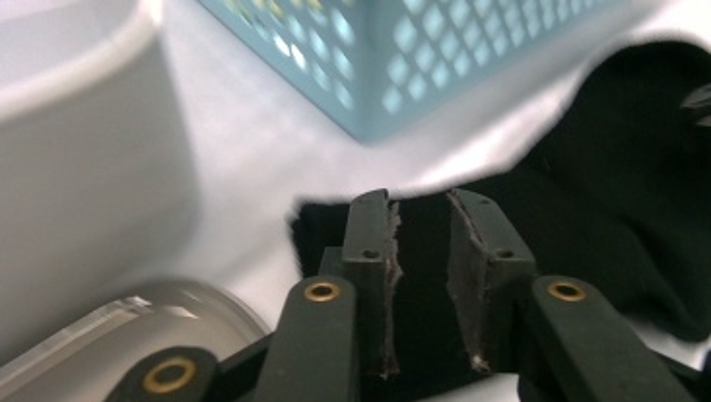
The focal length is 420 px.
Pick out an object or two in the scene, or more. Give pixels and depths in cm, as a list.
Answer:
- sock (624, 193): 16.5 cm

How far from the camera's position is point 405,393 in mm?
112

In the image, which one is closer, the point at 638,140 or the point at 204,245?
the point at 204,245

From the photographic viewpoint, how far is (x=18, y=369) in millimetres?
124

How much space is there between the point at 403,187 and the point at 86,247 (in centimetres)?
11.2

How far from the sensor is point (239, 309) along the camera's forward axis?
0.454ft

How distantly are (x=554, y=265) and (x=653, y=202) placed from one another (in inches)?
2.29

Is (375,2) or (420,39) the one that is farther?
(420,39)

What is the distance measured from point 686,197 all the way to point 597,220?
0.044 metres

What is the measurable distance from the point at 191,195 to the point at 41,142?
0.192 ft

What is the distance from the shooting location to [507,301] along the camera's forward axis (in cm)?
7.1

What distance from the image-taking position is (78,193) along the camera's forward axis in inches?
4.13

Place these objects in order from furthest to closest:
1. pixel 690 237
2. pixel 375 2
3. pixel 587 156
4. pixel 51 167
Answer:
pixel 587 156 > pixel 690 237 > pixel 375 2 > pixel 51 167

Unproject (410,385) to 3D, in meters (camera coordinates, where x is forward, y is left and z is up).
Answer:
(0.114, -0.015, -0.050)

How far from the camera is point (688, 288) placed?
0.448ft

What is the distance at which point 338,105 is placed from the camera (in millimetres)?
183

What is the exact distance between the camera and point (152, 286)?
14.0 cm

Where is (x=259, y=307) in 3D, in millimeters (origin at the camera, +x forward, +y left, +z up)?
(142, 32, -36)
